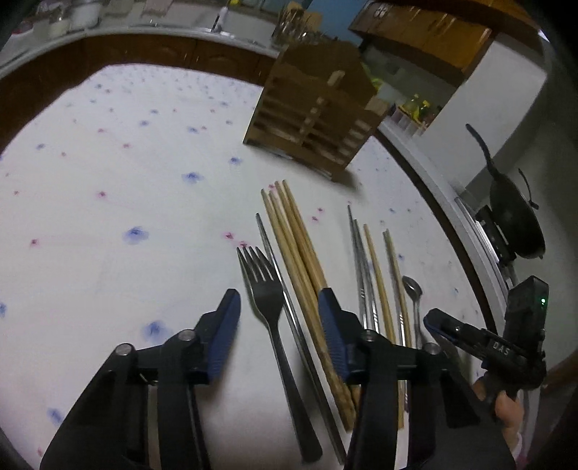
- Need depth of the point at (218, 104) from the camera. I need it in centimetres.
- About 31.2 centimetres.
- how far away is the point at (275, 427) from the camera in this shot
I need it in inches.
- About 4.0 inches.
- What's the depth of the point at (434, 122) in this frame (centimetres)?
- About 71.7 centimetres.
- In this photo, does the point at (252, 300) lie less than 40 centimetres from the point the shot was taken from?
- Yes.
